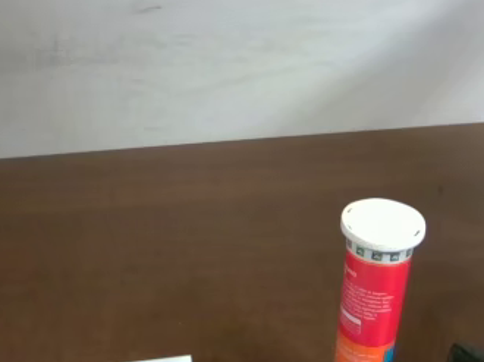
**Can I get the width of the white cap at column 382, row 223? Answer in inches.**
Roughly 1.4 in.

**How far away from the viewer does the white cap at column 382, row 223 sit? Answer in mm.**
Roughly 200 mm.

